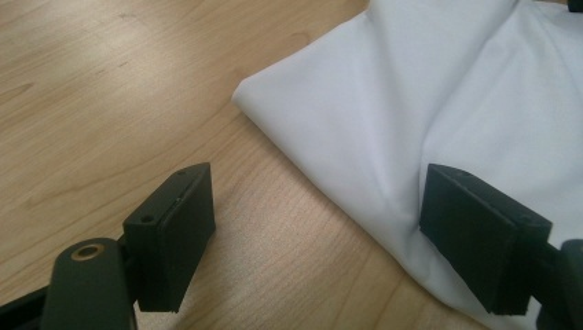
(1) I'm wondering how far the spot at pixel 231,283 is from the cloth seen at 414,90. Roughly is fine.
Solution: roughly 9 centimetres
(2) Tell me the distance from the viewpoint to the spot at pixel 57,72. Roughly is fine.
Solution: roughly 14 centimetres
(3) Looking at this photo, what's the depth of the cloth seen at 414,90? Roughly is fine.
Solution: roughly 10 centimetres
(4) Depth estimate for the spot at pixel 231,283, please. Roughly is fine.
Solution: roughly 9 centimetres
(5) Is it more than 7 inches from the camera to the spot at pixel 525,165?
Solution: no
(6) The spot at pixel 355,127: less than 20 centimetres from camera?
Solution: yes
